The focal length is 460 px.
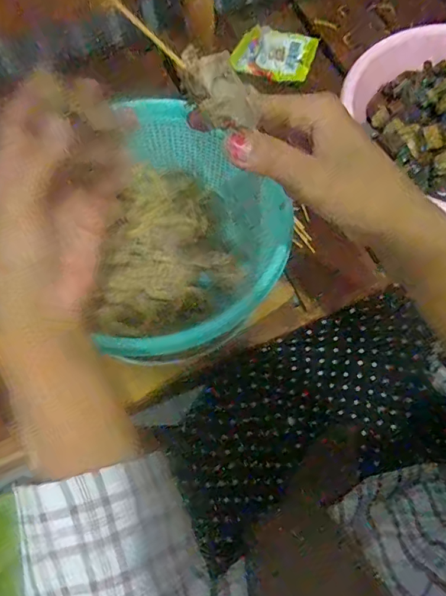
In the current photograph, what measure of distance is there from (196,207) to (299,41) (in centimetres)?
30.5

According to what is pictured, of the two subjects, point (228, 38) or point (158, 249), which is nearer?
point (158, 249)

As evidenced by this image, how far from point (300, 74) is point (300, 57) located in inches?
0.79

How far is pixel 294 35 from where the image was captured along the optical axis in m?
0.577

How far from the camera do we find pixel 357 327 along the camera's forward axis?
37.8 cm

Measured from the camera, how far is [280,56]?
1.947 ft

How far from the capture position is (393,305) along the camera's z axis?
363 millimetres

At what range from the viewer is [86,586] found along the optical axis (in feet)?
0.888

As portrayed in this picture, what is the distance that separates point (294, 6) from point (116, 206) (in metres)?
0.359

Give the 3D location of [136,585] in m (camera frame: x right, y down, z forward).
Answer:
(-0.052, 0.173, 0.275)

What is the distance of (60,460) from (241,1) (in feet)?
1.838

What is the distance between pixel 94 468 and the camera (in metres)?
0.280

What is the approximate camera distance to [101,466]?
281 millimetres

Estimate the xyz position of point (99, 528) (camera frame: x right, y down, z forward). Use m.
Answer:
(-0.075, 0.139, 0.276)

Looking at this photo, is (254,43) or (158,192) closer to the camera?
(158,192)

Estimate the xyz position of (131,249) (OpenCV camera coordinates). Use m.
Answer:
(-0.083, -0.044, 0.413)

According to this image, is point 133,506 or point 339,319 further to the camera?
point 339,319

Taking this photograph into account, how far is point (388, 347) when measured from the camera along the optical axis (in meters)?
0.368

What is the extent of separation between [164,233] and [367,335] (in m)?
0.201

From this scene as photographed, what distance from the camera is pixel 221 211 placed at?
438mm

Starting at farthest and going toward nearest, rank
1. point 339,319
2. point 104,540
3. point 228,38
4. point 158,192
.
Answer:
point 228,38 → point 158,192 → point 339,319 → point 104,540

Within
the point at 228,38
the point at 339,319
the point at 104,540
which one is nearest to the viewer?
the point at 104,540

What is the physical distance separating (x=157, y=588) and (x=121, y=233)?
276 millimetres
